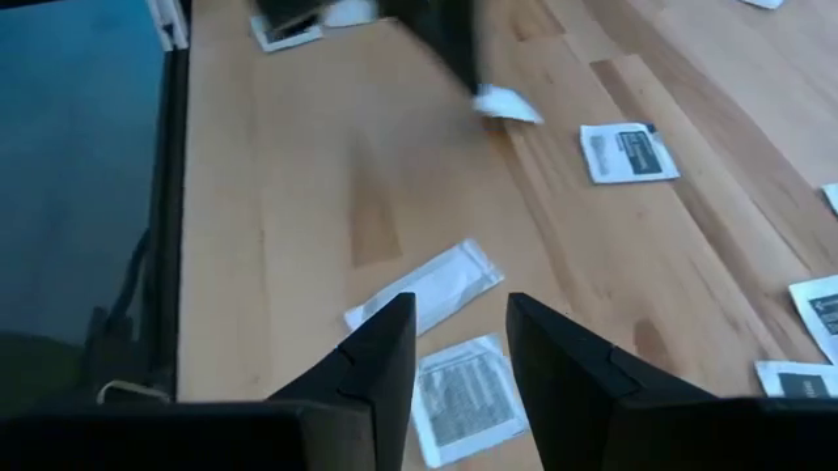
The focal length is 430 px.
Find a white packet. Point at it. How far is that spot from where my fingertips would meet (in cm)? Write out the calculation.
Where the fingertips would meet: at (468, 308), depth ≈ 10.9 cm
White packet: at (458, 275), depth ≈ 24.7 cm
Forward = object depth - fingertip depth = 24.7 - 10.9 = 13.8 cm
Right of the fingertips ≈ 0.8 cm
Down from the fingertips ≈ 0.4 cm
Distance = sqrt(forward^2 + right^2 + down^2) = sqrt(13.8^2 + 0.8^2 + 0.4^2) = 13.8 cm
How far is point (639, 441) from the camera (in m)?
0.05
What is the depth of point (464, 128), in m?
0.30
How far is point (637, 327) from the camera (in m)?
0.23
